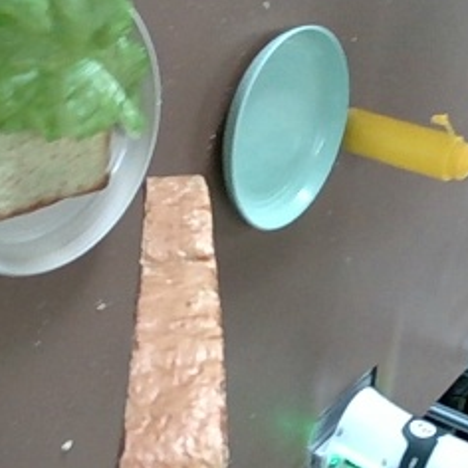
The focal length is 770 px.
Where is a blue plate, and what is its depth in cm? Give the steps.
Location: (288, 114)
Opposite edges: (256, 227), (313, 27)
Size in the image = sqrt((313 - 256)^2 + (227 - 27)^2) = 208 px
Actual size: about 19.9 cm
Depth = focal length * actual size / size in the image = 770 * 19.9 / 208 = 73.7 cm
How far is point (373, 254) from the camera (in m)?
1.092
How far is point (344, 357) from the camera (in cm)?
112.3
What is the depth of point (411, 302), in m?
1.307
